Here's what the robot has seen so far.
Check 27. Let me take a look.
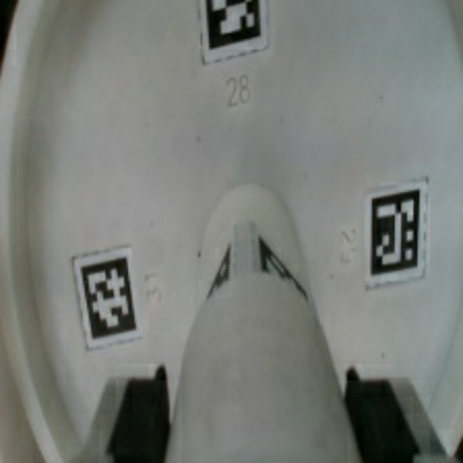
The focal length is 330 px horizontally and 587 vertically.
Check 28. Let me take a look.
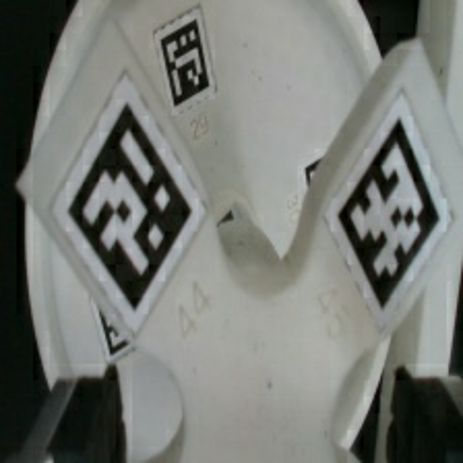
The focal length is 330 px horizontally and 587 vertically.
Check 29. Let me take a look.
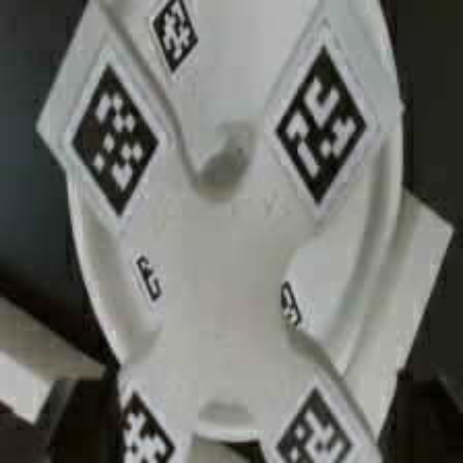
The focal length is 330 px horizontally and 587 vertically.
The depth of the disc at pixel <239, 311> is 4.3 inches.
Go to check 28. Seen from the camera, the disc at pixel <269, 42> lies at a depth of 7.0 inches.
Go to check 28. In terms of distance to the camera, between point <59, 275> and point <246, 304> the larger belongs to point <59, 275>.
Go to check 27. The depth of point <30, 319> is 5.6 inches.
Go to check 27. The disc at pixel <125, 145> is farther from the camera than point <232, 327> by 2.5 inches.
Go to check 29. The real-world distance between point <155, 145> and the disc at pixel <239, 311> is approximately 1.6 inches.
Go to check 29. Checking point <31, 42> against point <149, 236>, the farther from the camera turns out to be point <31, 42>.
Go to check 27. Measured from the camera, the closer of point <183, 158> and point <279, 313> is point <279, 313>.
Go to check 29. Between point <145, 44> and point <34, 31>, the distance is 2.7 inches.
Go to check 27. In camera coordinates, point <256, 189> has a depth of 5.3 inches.
